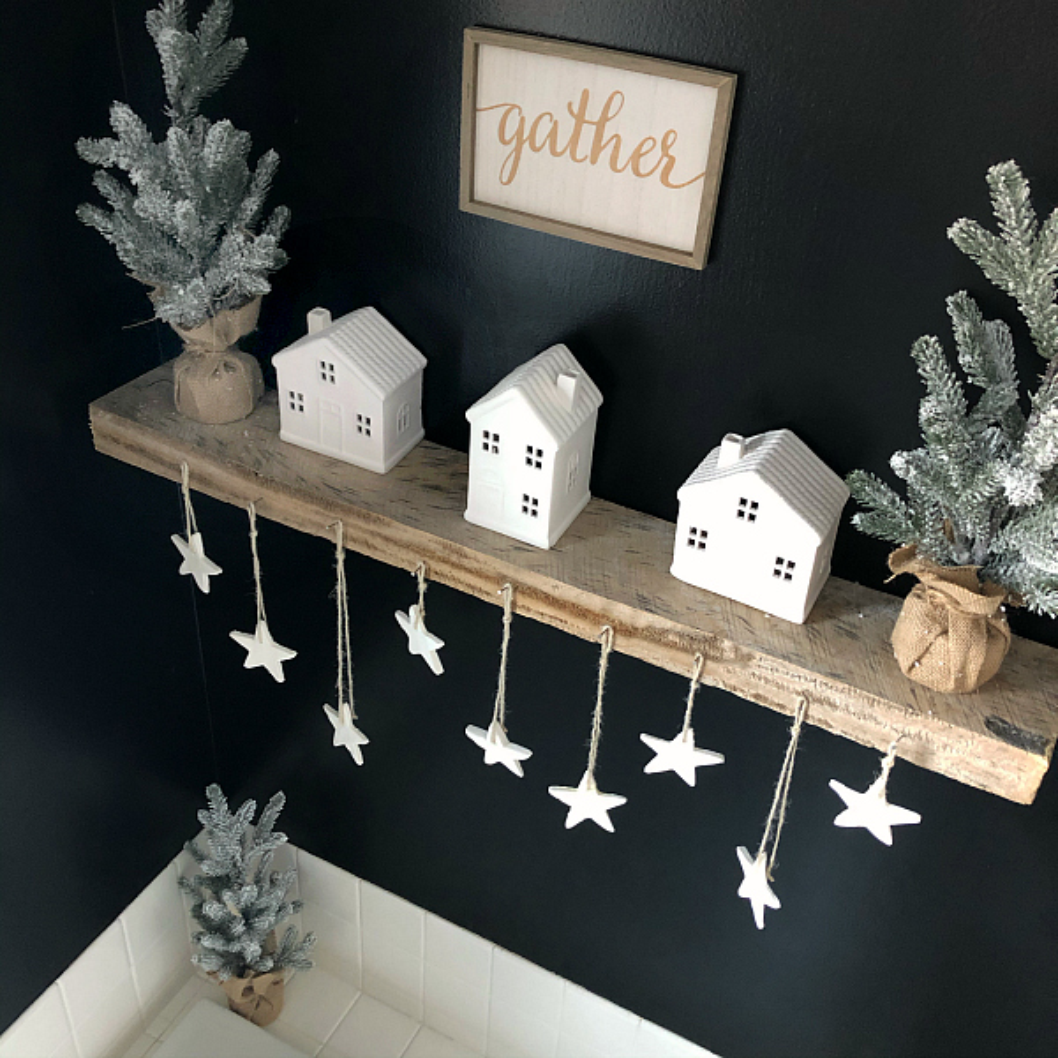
Is the camera closer to the white ceramic house @ (533, 448) than to the tree in burlap sack @ (244, 907)? (yes/no) Answer: yes
What is the distance between the tree in burlap sack @ (244, 907) and the framed wall sign @ (591, 145), measured point to point? Answer: 0.91 m
Is it more than 0.6 m from the camera to point (226, 284)? (yes/no) Answer: yes
